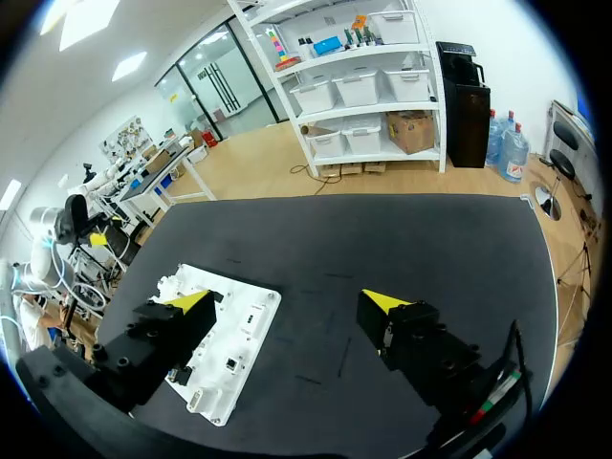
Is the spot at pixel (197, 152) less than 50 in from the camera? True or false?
False
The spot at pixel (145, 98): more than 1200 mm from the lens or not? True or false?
True
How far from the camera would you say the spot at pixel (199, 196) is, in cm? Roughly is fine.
The spot at pixel (199, 196) sits about 232 cm away.
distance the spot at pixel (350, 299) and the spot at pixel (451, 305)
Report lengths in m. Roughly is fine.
My estimate is 0.15 m.
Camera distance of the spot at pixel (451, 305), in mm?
About 189 mm.
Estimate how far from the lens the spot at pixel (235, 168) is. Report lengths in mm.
Roughly 2456 mm.
